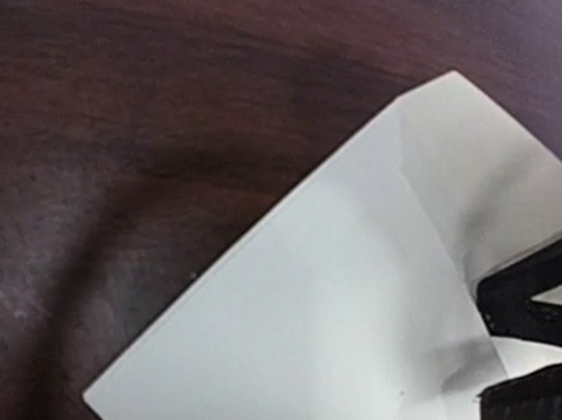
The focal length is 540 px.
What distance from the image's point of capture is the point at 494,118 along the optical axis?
0.14 m

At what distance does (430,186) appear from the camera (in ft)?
0.47

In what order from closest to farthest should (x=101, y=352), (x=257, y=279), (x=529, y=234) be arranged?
1. (x=101, y=352)
2. (x=257, y=279)
3. (x=529, y=234)

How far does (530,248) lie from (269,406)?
0.10 metres

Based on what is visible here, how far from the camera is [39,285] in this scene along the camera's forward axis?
8.3 cm

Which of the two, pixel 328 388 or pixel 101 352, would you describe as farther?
pixel 328 388

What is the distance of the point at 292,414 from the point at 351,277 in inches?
1.34

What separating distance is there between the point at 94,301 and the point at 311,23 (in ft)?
0.28

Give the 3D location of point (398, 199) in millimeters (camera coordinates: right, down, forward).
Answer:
(30, -3, 134)

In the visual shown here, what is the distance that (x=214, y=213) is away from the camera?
105mm

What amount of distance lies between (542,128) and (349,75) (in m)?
0.11

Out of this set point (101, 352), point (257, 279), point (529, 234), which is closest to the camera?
point (101, 352)

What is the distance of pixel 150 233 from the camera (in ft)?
0.32

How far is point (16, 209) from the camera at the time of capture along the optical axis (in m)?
0.08

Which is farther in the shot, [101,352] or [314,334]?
[314,334]

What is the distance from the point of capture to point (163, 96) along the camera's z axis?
10.4cm

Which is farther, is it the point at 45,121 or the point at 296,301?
the point at 296,301

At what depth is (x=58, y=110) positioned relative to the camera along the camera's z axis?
0.297 feet

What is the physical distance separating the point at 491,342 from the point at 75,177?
11.9cm

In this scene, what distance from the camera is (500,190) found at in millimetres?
150

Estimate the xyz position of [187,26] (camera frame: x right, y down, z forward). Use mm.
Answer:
(-21, -39, 110)

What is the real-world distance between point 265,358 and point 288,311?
1.1 centimetres

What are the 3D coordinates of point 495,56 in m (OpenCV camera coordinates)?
(0.079, -0.060, 0.186)
